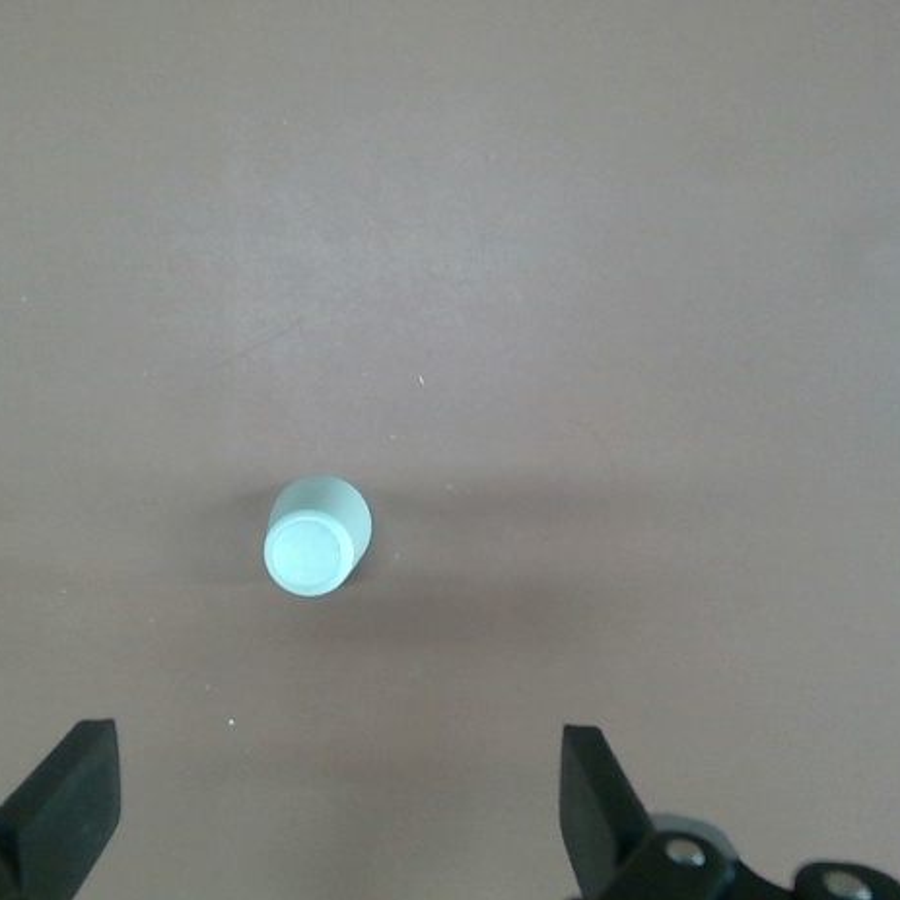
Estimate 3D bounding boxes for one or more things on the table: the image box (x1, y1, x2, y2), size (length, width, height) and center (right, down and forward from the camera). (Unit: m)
1. light blue cup: [264, 474, 371, 597]; [0.066, 0.062, 0.088]; [-0.085, 0.054, 0.504] m

